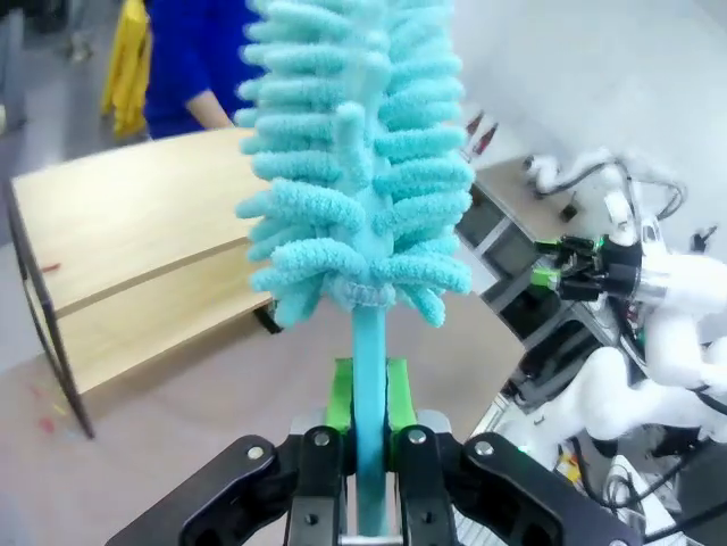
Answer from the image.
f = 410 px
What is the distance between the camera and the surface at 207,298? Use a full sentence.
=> The surface at 207,298 has a depth from the camera of 0.582 m.
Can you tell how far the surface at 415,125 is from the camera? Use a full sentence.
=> The surface at 415,125 sits 0.116 m from the camera.
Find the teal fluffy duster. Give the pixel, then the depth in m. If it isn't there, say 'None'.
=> 358,159, 0.107 m
